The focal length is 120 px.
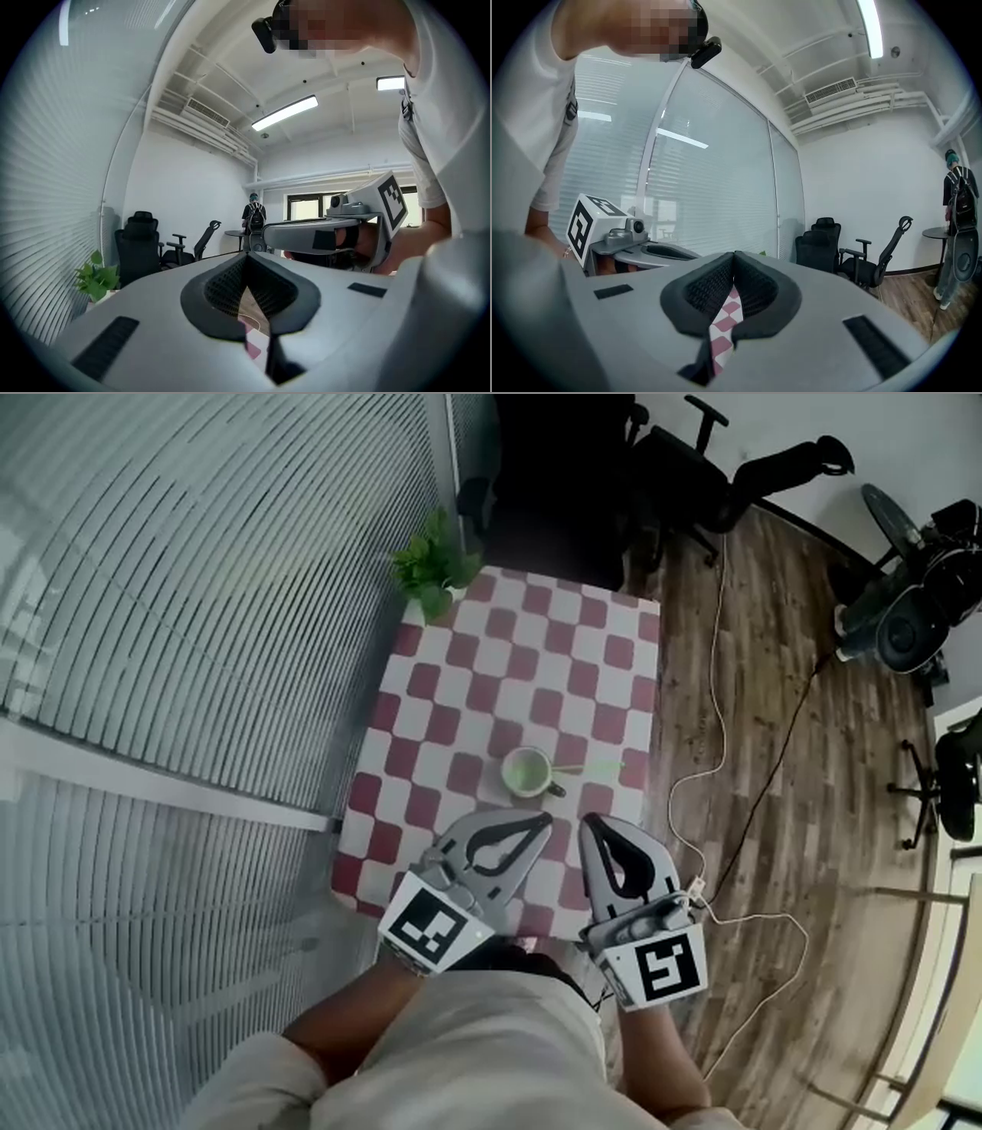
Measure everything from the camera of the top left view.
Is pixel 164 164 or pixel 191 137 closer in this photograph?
pixel 164 164

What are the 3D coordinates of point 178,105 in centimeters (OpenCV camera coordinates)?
(-133.1, -175.0, 171.7)

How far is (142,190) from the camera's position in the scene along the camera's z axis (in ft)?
5.225

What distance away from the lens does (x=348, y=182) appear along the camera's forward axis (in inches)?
83.01

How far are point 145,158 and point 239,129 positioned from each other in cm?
210.3

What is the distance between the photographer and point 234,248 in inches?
116.72

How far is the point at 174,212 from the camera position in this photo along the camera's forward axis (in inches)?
79.17

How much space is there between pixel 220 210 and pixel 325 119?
129.91 inches

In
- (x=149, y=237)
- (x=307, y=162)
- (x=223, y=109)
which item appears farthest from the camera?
(x=307, y=162)

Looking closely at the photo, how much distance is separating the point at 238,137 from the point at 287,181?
1676mm

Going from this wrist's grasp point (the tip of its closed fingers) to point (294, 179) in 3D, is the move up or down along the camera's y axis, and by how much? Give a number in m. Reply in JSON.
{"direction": "up", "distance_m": 0.393}

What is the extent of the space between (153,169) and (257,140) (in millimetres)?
2688

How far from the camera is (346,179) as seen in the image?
2.142 meters

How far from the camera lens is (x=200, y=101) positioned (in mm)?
1920

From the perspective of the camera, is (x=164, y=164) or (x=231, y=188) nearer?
(x=164, y=164)

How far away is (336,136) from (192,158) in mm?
3431

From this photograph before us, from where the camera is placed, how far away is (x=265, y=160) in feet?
11.458

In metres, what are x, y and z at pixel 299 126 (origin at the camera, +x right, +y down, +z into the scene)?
(1.294, -1.694, 2.405)

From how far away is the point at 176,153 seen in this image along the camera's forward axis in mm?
2097

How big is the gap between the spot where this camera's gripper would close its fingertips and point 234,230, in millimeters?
2967

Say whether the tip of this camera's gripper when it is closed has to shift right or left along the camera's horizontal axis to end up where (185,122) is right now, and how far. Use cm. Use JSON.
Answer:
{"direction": "left", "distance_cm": 113.3}

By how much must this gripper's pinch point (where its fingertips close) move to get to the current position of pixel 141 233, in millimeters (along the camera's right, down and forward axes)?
(-1174, 364, 876)

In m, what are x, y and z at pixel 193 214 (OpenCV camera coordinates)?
(-1.121, 0.406, 2.299)

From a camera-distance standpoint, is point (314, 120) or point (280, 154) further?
point (280, 154)

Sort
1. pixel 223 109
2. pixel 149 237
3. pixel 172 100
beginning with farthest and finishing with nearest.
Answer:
pixel 223 109 → pixel 172 100 → pixel 149 237

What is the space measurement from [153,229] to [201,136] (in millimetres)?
1945

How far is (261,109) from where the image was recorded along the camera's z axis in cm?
207.0
